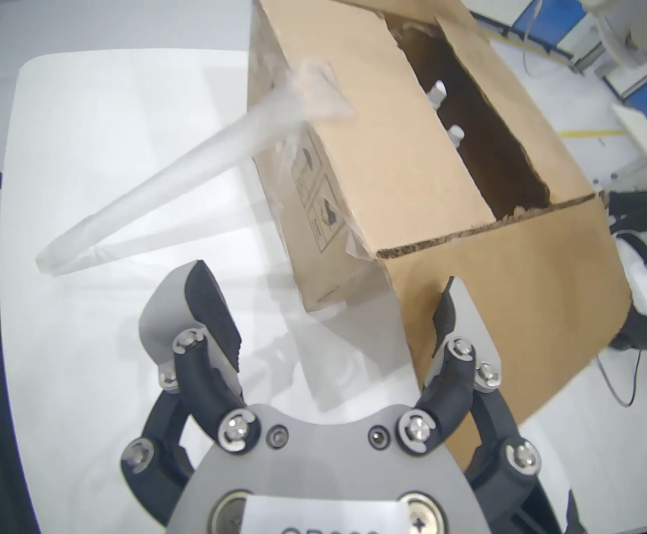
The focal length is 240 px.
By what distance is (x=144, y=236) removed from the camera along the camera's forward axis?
0.241 metres

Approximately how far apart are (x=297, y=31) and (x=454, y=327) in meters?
0.218

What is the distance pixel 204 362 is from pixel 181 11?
2088 millimetres

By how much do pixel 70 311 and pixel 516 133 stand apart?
429 mm

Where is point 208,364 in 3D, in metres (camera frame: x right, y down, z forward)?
(-0.038, 0.031, 0.075)

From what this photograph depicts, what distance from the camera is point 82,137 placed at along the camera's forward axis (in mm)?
253

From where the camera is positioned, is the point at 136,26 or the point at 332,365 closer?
the point at 332,365

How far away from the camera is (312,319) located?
266 mm

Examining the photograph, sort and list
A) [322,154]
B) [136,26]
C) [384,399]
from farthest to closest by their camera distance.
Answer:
[136,26], [384,399], [322,154]

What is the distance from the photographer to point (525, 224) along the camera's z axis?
0.162 metres

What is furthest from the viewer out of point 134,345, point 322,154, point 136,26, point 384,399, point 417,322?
point 136,26

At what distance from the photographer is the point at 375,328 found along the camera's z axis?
28.4 centimetres

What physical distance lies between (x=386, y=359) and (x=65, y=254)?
1.125ft

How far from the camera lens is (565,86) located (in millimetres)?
2887

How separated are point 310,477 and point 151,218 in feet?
0.944

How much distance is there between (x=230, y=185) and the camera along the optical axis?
0.290 metres

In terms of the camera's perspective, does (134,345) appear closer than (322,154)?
No

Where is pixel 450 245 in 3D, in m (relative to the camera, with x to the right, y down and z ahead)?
(0.068, -0.012, 0.134)

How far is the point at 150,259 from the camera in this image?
23.6cm

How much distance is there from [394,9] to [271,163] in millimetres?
191

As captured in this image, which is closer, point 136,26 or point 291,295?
point 291,295

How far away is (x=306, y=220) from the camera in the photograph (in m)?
0.200

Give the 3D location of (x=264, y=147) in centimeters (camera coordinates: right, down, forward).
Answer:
(-4.3, -7.9, 15.8)
